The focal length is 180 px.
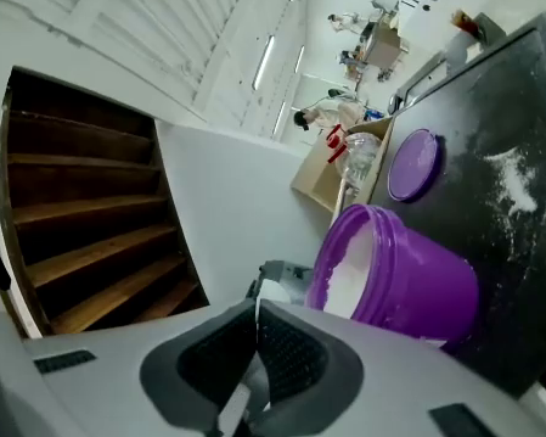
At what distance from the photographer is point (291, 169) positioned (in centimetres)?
145.1

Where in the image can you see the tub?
[400, 279]

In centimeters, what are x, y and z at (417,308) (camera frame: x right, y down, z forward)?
(12.1, 7.5, 12.4)

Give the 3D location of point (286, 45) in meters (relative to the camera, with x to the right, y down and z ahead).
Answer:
(0.413, -4.387, 3.601)

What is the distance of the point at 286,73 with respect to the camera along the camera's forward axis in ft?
13.786

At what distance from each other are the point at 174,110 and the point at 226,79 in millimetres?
1465

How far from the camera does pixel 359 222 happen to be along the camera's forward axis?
234 mm

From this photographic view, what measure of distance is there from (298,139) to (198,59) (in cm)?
398.9

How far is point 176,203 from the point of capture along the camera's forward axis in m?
1.509

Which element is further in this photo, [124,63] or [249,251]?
[249,251]

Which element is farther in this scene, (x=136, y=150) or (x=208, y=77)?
(x=208, y=77)

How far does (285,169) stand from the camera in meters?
1.454

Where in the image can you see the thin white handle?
(258, 309)

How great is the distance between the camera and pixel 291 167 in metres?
1.449

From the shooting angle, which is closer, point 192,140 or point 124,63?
point 124,63

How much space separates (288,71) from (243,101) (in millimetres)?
2243

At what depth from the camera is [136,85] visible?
36.56 inches

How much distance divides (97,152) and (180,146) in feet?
2.324

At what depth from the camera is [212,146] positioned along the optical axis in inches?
57.49
